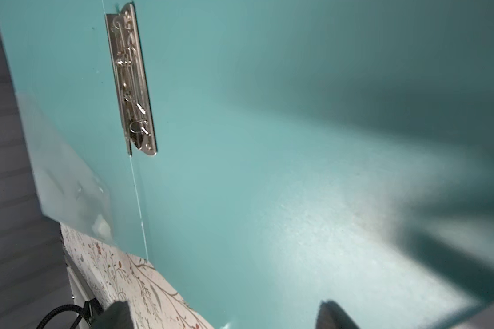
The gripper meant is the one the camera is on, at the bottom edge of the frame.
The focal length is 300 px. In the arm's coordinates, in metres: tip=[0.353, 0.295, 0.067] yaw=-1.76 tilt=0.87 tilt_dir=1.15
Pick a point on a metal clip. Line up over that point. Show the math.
Metal clip: at (129, 70)
Where the gripper would land: (314, 249)
Error right in the image ~ -0.146 m
Error up in the image ~ 0.065 m
Image right, in the arm's axes = (cos(yaw), sin(yaw)) = (cos(-1.76), sin(-1.76)) = (-0.188, -0.982)
Image up, in the arm's axes = (-sin(yaw), cos(yaw)) = (0.982, -0.188)
Move = error right * image right + error up * image up = -0.146 * (-0.188, -0.982) + 0.065 * (0.982, -0.188) = (0.091, 0.131) m
Goal = tip + move = (0.353, 0.295) + (0.091, 0.131) = (0.444, 0.426) m
Distance to move = sqrt(0.091**2 + 0.131**2) = 0.160 m
Already lined up (within 0.02 m)? 0.160 >= 0.02, so no
